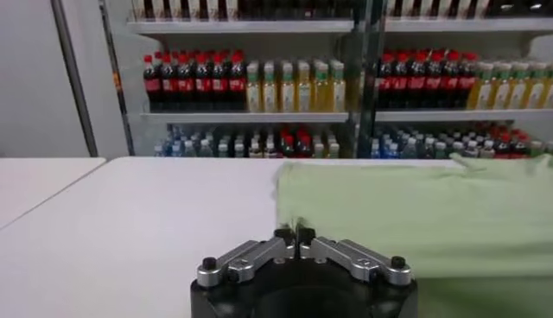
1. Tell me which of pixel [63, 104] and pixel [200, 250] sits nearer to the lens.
Pixel [200, 250].
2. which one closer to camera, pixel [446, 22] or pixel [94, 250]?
Pixel [94, 250].
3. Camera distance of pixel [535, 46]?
1.42 m.
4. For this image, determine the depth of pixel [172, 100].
1.22 m.
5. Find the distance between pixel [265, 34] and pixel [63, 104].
1.39 m.
